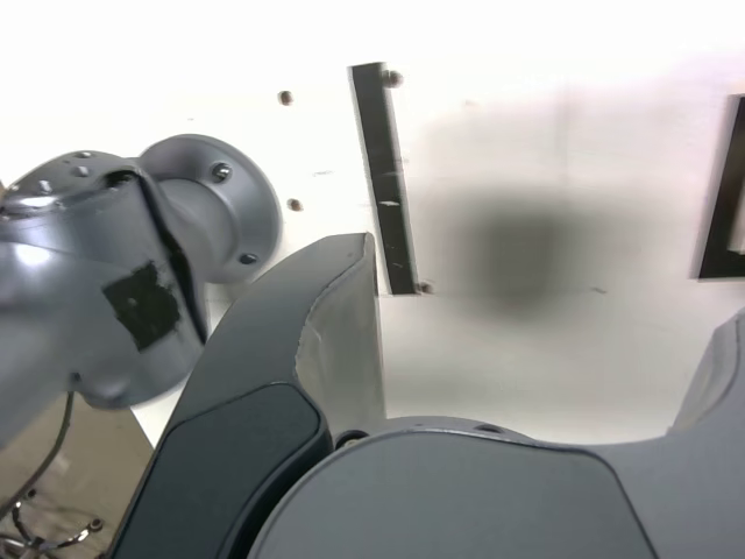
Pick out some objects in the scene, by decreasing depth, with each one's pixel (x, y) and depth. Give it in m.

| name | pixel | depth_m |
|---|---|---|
| black strip | [718, 261] | 0.266 |
| black strip | [376, 118] | 0.261 |

